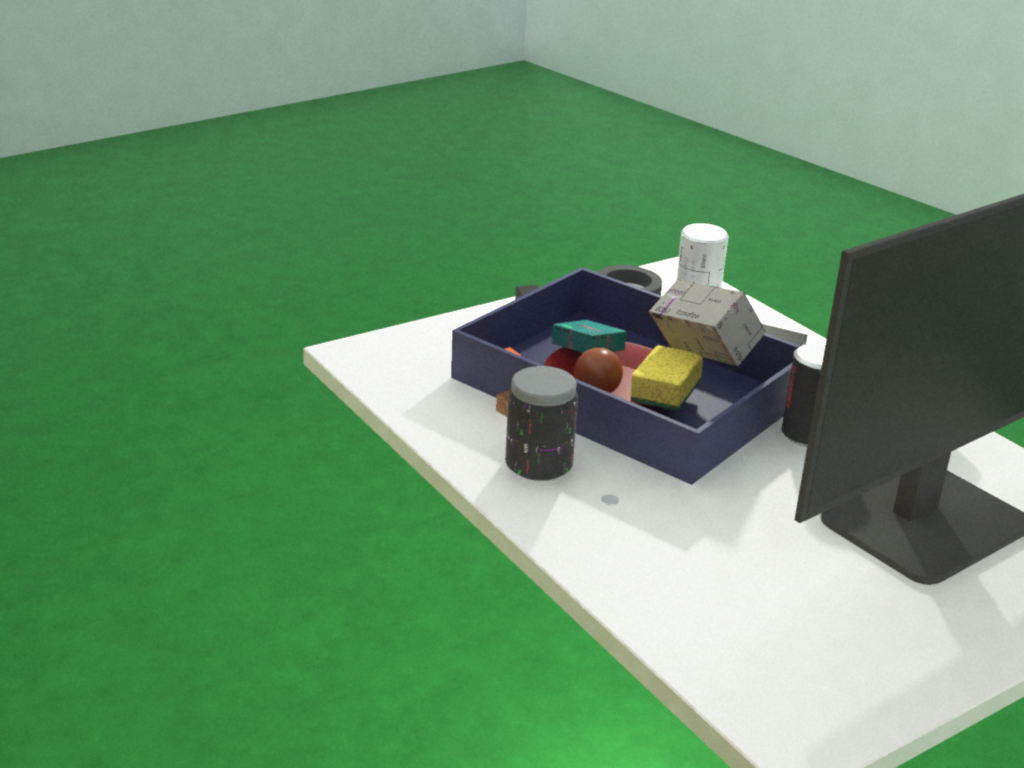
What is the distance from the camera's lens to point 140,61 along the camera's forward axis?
16.578 feet

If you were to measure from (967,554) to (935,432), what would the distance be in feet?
0.49

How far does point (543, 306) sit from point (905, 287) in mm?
724

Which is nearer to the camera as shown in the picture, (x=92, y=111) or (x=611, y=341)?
(x=611, y=341)

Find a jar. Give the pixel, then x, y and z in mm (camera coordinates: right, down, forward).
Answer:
[541,423], at (35, 48, 1590)

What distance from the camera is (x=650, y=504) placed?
1601mm

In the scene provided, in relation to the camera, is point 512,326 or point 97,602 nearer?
point 512,326

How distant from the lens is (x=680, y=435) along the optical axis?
1626 millimetres

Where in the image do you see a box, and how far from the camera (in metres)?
(708, 321), 1.727 metres

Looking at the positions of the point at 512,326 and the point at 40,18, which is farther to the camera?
the point at 40,18

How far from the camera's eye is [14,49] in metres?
4.72

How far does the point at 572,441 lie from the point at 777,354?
38.4 centimetres

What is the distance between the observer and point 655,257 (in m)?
4.30

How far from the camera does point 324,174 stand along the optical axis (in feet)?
15.88

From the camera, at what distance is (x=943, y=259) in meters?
1.36

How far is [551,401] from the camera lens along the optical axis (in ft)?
5.18

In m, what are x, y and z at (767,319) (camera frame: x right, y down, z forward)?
(0.400, -0.101, 2.069)

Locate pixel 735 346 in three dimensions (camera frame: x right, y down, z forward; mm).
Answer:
(295, -49, 1743)

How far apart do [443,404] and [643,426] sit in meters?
0.29
